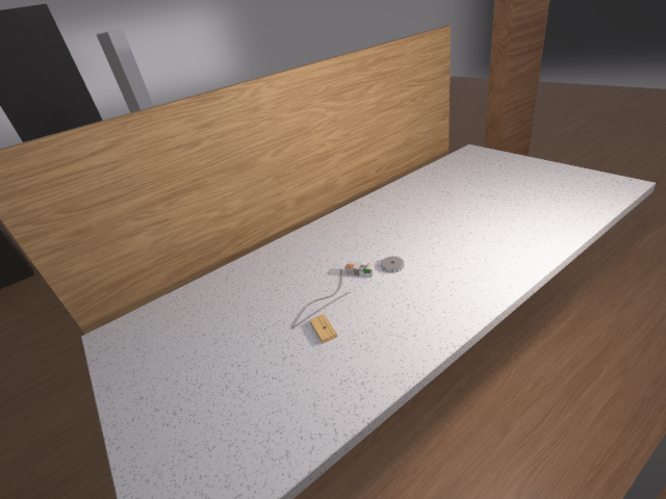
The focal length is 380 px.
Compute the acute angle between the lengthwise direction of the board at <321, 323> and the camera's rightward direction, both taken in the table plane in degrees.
66 deg.
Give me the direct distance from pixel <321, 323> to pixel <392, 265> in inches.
9.5 in.
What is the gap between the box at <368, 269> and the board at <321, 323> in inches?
5.8 in.
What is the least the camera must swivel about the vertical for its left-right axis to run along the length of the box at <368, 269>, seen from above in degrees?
20 deg.
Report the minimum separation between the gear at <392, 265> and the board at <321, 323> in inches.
7.8 in.
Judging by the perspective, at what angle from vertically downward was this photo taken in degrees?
56 deg.
